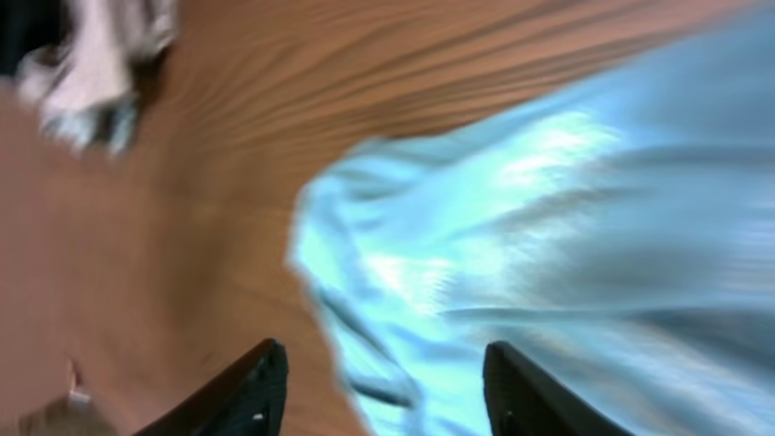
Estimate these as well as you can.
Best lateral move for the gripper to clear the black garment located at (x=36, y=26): right.
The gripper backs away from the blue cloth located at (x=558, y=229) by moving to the left.
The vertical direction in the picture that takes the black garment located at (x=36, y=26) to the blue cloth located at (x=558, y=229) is down.
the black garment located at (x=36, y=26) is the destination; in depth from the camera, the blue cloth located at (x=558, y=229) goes farther
